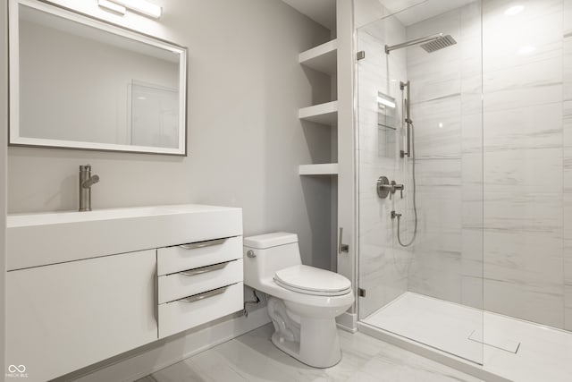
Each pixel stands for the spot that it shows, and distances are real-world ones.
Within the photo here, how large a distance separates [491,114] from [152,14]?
2513mm

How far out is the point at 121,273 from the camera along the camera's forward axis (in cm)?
121

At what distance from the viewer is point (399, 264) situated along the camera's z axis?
7.24 ft

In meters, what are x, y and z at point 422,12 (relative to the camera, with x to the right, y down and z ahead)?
(0.88, -1.16, 1.98)

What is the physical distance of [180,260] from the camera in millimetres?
1387

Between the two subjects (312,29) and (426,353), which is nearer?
(426,353)

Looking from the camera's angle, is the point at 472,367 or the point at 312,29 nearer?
the point at 472,367

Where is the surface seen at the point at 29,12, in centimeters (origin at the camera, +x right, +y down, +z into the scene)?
(-112, -78, 134)

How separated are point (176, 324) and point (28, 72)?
128cm

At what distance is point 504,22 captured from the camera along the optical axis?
2.36 m

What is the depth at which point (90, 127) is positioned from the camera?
58.9 inches

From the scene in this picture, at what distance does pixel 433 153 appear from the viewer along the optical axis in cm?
205

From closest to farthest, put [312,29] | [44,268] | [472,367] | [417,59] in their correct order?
[44,268] < [472,367] < [417,59] < [312,29]

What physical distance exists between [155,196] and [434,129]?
70.8 inches

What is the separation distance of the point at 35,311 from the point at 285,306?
1279 millimetres

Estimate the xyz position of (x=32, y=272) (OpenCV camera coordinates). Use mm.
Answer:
(-845, 271, 1020)

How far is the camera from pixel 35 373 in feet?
3.39

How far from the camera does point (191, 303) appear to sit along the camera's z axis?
1433mm

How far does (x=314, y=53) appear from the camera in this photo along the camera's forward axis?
8.16 feet

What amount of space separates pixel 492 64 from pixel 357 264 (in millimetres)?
1902

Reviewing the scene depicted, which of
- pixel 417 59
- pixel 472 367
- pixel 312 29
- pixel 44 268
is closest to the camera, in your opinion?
pixel 44 268

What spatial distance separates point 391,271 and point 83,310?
1889 millimetres

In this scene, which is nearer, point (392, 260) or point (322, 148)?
point (392, 260)
